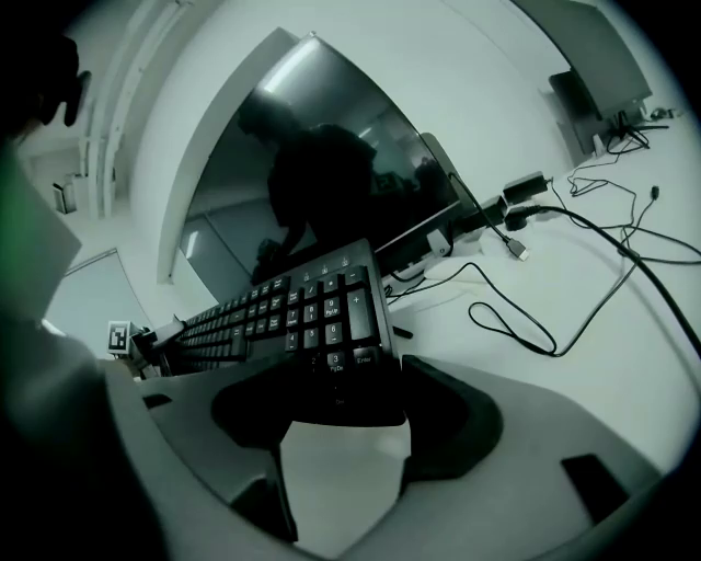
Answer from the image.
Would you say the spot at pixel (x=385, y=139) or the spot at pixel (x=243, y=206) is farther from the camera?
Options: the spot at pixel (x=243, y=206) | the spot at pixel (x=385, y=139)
the spot at pixel (x=243, y=206)
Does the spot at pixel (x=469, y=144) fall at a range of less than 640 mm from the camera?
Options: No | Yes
Yes
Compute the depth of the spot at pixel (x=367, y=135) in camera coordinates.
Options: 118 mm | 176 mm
176 mm
